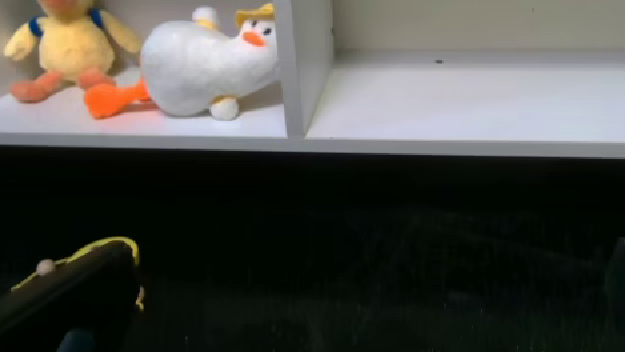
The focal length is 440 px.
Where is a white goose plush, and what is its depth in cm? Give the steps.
Position in the image: (205, 68)
Endpoints: (177, 21), (183, 115)
Span in pixels = sqrt((183 - 177)^2 + (115 - 21)^2) = 94 px
Actual span: about 7.4 cm
Distance from the camera = focal length * actual span / span in pixels = 440 * 7.4 / 94 = 34.6 cm
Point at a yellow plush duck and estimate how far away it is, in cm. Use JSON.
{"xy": [67, 31], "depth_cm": 41.4}
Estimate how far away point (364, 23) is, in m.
0.480
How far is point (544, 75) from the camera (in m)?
0.415
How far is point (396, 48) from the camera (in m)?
0.491
